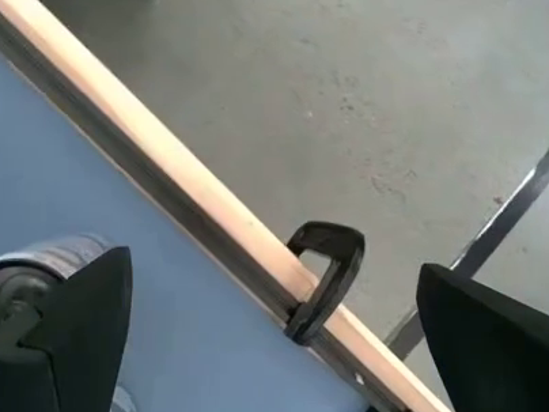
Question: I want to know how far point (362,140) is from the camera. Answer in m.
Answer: Maybe 1.238 metres.

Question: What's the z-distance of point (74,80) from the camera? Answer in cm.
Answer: 30.5 centimetres.

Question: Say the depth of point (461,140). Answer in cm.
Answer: It's roughly 131.8 centimetres from the lens.

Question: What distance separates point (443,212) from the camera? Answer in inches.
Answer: I'd estimate 51.3 inches.

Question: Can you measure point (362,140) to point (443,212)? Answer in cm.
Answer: My estimate is 32.6 centimetres.

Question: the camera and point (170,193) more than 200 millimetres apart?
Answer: Yes.

